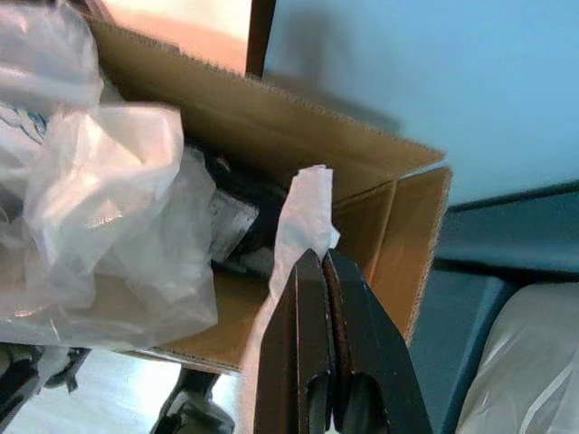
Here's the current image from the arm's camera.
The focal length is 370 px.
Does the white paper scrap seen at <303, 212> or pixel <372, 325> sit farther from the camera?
The white paper scrap seen at <303, 212>
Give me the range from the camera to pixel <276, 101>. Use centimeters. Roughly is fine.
31 centimeters
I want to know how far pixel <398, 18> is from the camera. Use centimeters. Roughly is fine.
32 centimeters
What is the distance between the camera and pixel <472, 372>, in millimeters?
596 millimeters
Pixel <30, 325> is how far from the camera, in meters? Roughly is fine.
0.23 meters
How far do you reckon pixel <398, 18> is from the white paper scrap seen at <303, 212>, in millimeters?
288 millimeters
